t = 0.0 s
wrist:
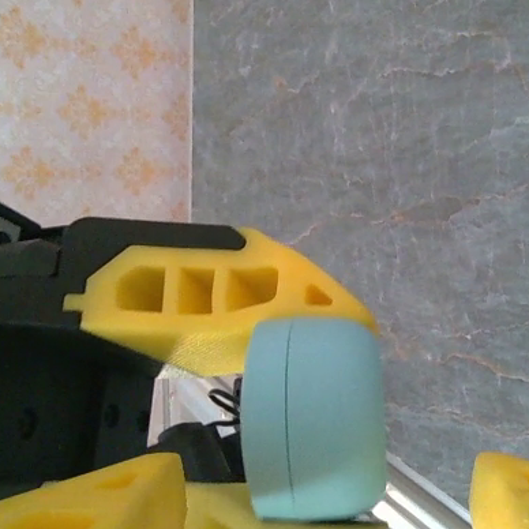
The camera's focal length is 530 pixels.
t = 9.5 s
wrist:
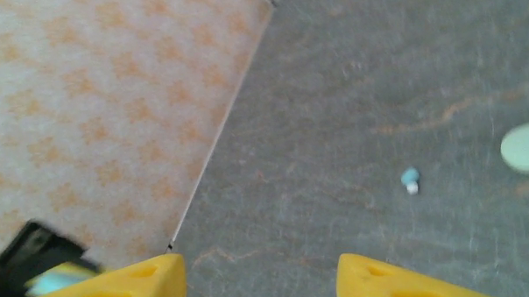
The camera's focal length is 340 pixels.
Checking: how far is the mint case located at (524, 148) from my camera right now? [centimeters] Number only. 30.7
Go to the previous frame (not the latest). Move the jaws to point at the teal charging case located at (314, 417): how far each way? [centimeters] left by 0.2, then up by 0.8
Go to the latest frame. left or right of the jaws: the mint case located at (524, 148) right
